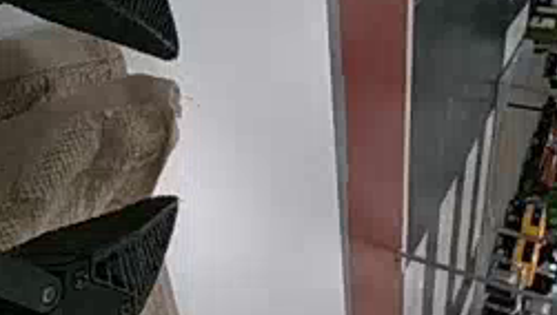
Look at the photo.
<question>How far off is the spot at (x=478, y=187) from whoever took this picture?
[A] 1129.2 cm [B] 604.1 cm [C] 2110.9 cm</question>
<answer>B</answer>
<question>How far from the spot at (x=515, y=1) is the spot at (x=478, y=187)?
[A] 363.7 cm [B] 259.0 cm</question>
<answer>B</answer>
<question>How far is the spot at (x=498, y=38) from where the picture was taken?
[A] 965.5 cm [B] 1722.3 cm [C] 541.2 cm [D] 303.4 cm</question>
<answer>C</answer>
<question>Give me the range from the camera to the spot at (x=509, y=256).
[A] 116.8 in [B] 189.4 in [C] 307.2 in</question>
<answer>C</answer>
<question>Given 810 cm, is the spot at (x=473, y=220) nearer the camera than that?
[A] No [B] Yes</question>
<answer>B</answer>
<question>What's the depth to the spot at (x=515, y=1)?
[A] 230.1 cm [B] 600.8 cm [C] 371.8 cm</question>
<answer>B</answer>
